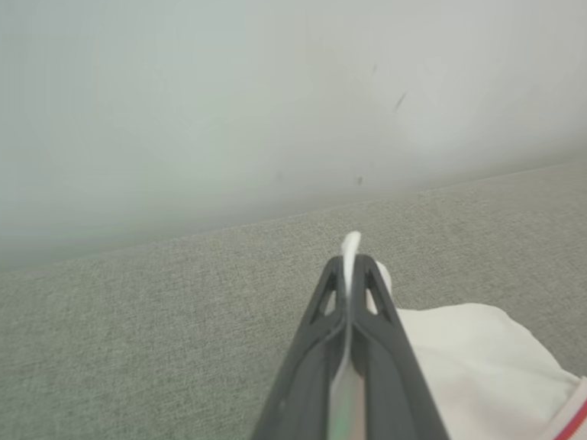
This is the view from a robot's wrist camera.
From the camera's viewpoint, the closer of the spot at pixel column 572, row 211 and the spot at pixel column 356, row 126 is the spot at pixel column 572, row 211.
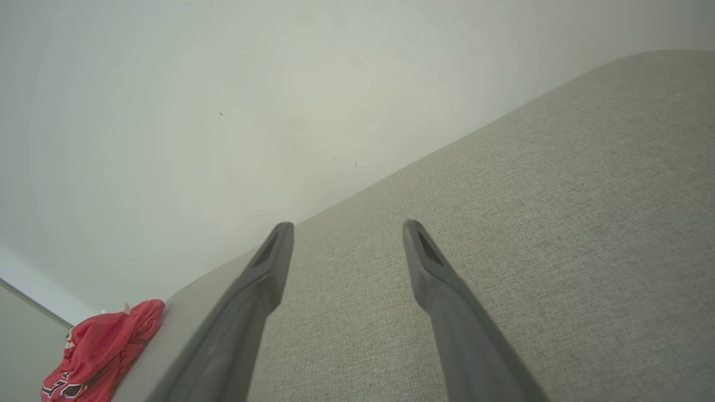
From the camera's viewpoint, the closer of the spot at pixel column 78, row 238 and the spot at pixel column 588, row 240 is the spot at pixel column 588, row 240.
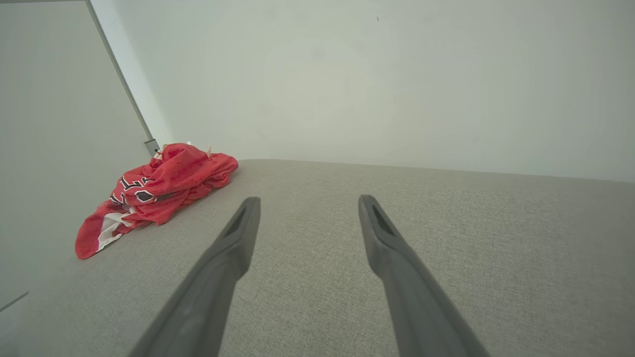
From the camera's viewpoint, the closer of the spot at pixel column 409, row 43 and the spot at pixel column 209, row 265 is the spot at pixel column 209, row 265.
